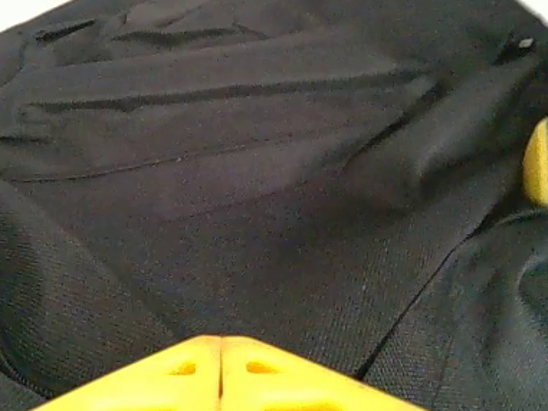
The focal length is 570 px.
[INFO] pixel [64, 99] distance from viewpoint: 366 millimetres
[INFO] pixel [299, 157] z distance from camera: 349 millimetres
[INFO] nearest pick (pixel [309, 2], pixel [514, 107]): pixel [514, 107]
